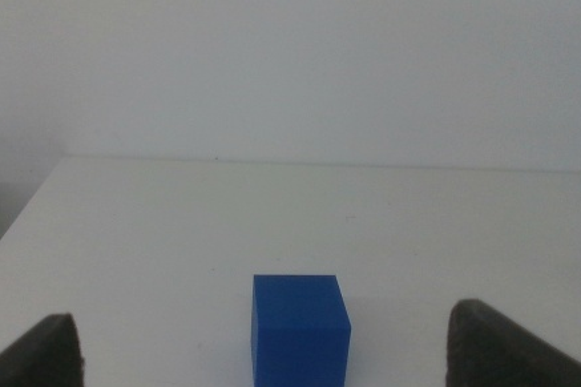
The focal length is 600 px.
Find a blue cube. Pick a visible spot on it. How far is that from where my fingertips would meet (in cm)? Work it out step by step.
Where the fingertips would meet: pixel (275, 344), depth ≈ 11.9 cm
Blue cube: pixel (301, 322), depth ≈ 32.1 cm
Forward = object depth - fingertip depth = 32.1 - 11.9 = 20.2 cm
Right of the fingertips ≈ 2.0 cm
Down from the fingertips ≈ 3.7 cm
Straight-line distance = √(forward² + right² + down²) = √(20.2² + 2.0² + 3.7²) = 20.6 cm
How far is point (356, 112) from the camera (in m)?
0.62
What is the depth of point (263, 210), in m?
0.56
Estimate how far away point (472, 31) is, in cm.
57.5
